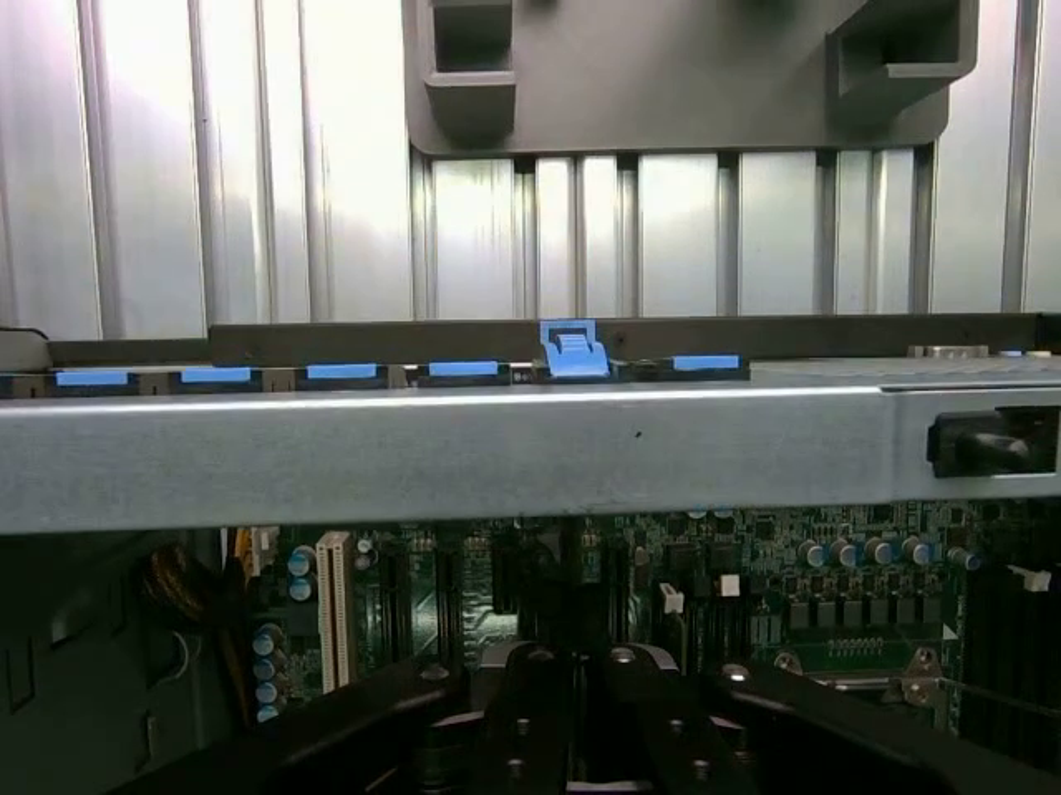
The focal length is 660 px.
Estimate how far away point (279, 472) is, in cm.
8.7
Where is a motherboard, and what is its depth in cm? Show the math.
Location: (841, 595)
Endpoints: (252, 616), (964, 616)
Span in pixels = 964 - 252 = 712 px
True span ≈ 27.4 cm
Distance from the camera = focal length * true span / span in pixels = 660 * 27.4 / 712 = 25.4 cm
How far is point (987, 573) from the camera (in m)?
0.250
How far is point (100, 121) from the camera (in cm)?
24.2
